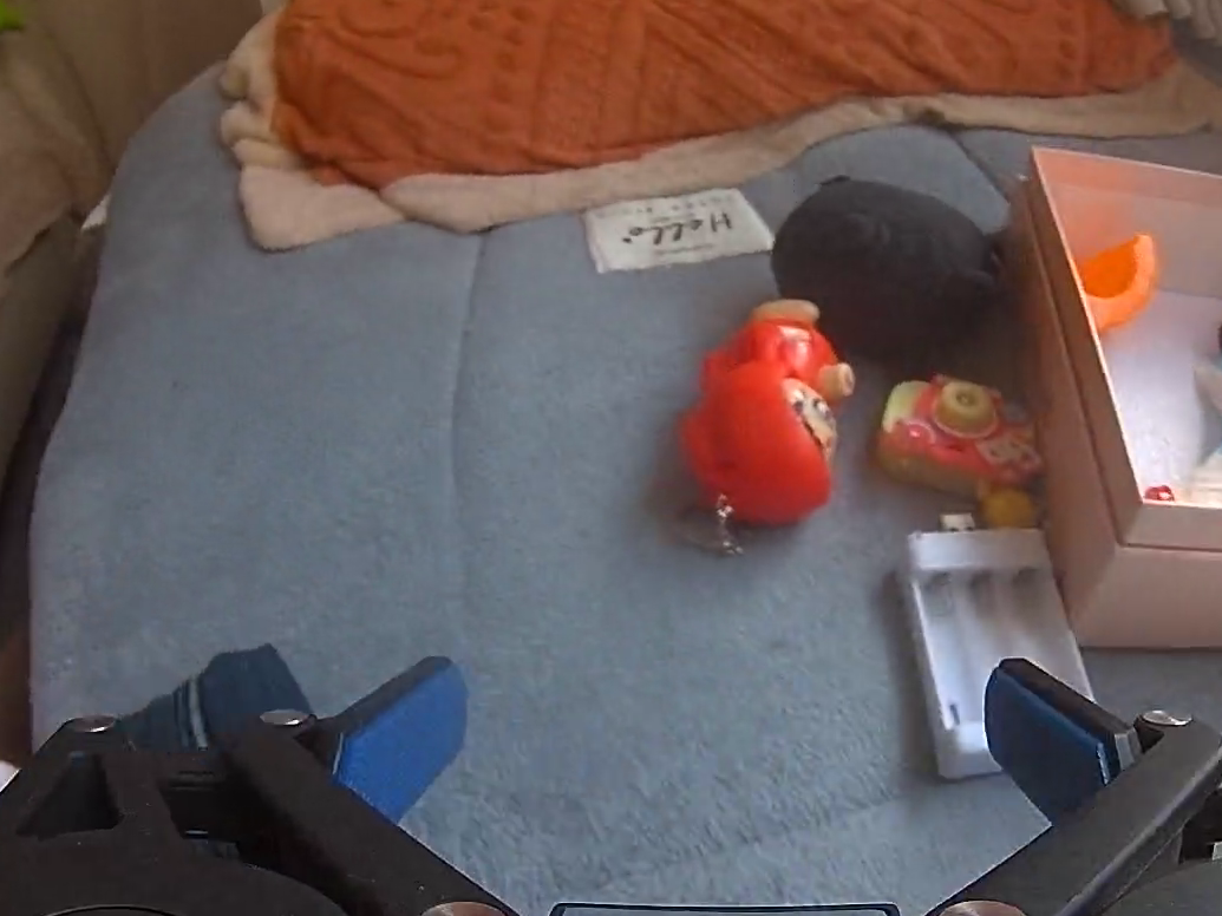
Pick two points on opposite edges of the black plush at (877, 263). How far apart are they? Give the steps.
Actual size ≈ 8.2 cm
Opposite edges: (801, 204), (967, 333)
Apparent size = √((967 − 801)² + (333 − 204)²) = 210 px
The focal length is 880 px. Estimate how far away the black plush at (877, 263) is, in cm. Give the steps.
Depth = focal length × actual size ÷ apparent size = 880 × 8.2 ÷ 210 = 34.4 cm
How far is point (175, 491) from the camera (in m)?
0.291
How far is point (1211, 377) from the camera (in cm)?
32.2
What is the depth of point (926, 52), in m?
0.479
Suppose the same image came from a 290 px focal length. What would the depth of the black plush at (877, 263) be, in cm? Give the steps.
Depth = focal length × actual size ÷ apparent size = 290 × 8.2 ÷ 210 = 11.3 cm
